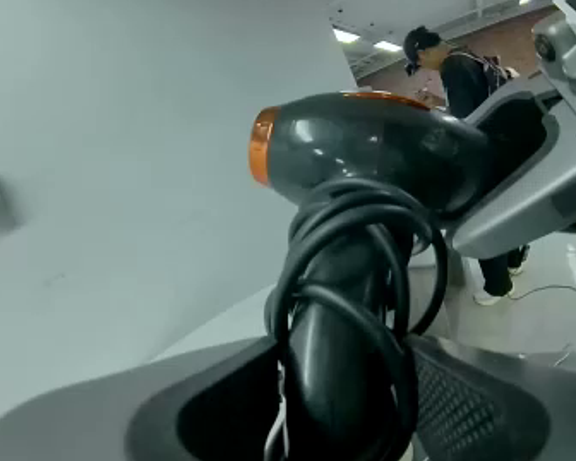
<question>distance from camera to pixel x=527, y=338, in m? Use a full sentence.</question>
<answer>The camera sees pixel x=527, y=338 at a depth of 1.032 m.</answer>
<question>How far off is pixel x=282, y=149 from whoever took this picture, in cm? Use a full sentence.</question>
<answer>In camera coordinates, pixel x=282, y=149 has a depth of 12.5 cm.</answer>
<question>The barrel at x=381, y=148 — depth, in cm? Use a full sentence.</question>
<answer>The barrel at x=381, y=148 appears at a camera distance of 10.9 cm.</answer>
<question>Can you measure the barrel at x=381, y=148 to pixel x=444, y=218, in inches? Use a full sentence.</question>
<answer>The barrel at x=381, y=148 and pixel x=444, y=218 are 2.4 in apart.</answer>
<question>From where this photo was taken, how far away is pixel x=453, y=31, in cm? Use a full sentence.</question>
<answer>Pixel x=453, y=31 lies at roughly 346.7 cm from the camera.</answer>
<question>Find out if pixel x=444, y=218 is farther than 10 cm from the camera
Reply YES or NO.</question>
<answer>YES</answer>
